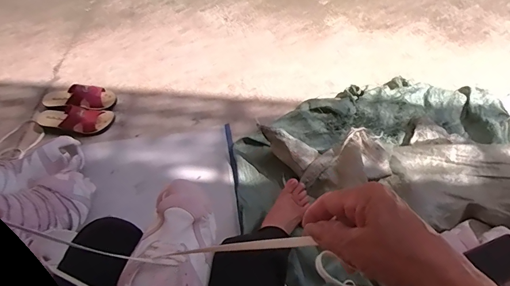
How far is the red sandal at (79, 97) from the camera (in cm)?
112.7
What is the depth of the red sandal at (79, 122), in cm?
108.2
